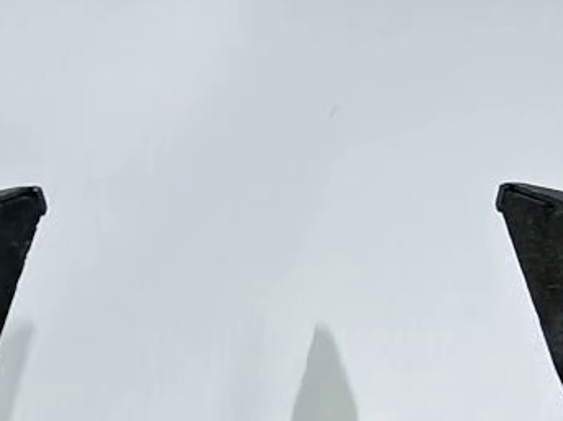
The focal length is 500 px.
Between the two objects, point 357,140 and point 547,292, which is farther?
point 357,140

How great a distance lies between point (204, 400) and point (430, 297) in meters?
0.080

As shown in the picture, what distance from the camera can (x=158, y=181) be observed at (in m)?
0.181

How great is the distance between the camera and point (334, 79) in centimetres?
21.8

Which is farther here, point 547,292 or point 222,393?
point 222,393

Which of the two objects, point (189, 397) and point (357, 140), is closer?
point (189, 397)

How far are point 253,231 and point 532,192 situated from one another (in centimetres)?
10.1

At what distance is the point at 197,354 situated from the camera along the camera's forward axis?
0.152 m

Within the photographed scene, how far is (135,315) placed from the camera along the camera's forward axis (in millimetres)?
155

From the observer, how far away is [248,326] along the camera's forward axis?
0.521ft

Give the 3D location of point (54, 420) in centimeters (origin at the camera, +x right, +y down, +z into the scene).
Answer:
(-6.1, 5.7, 13.8)

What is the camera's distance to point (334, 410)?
151 millimetres

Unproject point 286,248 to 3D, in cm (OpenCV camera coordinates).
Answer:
(0.2, 1.3, 17.4)

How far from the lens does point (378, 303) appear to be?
0.168m

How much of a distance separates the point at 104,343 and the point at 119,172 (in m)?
0.062

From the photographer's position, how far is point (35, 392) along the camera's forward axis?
0.141m

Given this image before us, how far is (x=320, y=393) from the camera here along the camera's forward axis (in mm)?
153

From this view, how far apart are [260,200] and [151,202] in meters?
0.039

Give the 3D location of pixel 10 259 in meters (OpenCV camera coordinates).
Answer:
(-0.049, 0.009, 0.089)

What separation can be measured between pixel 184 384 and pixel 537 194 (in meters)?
0.107

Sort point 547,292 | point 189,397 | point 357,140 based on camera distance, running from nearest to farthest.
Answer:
point 547,292, point 189,397, point 357,140

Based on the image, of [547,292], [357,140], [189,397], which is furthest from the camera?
[357,140]
